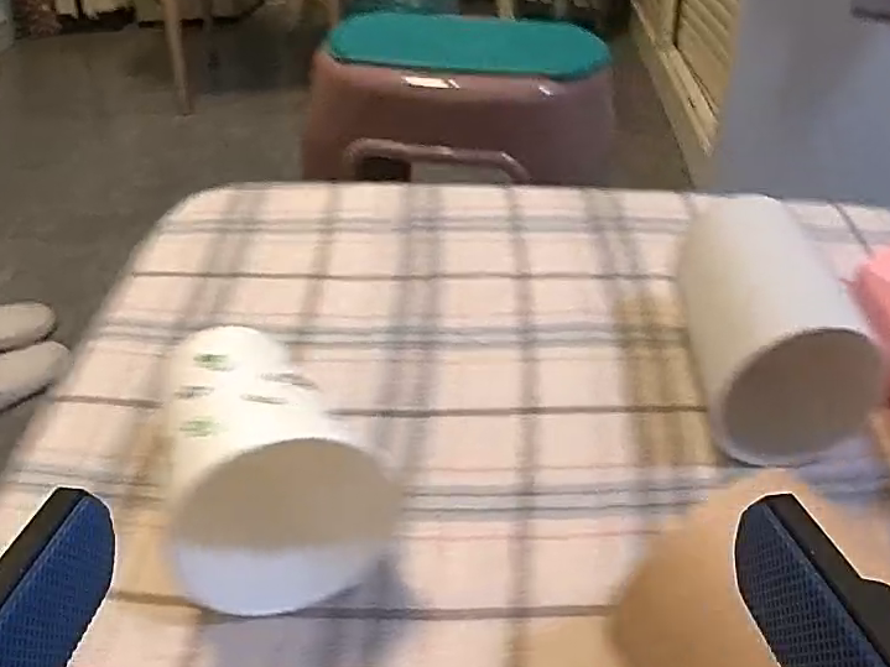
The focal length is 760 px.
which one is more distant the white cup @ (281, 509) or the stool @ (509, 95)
stool
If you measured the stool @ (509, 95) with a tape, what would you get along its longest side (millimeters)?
321
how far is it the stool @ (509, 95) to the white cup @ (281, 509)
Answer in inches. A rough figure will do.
23
